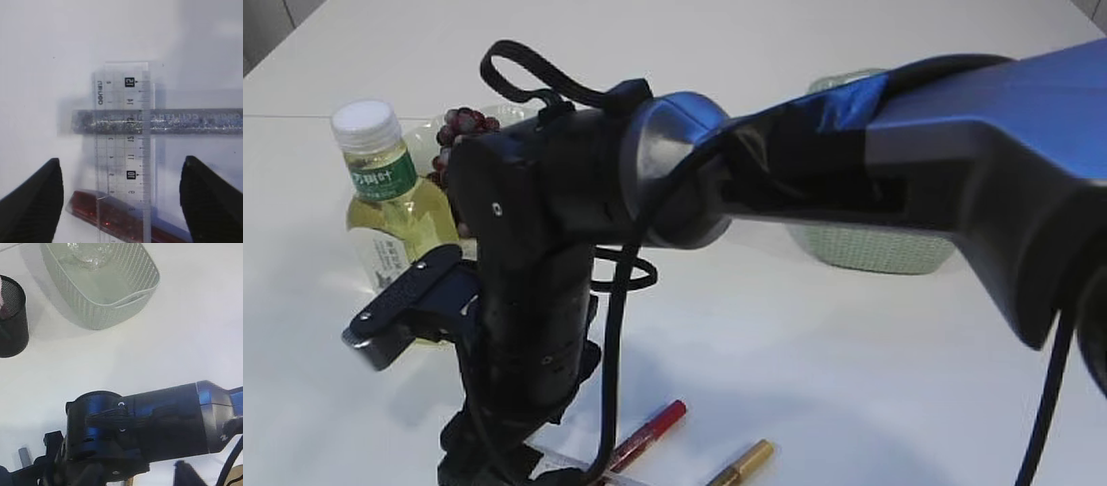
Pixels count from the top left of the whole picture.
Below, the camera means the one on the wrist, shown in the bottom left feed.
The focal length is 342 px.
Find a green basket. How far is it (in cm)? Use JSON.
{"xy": [100, 277], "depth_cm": 67.6}
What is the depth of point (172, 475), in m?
0.551
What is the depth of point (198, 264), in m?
0.755
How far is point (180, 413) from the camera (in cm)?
27.8
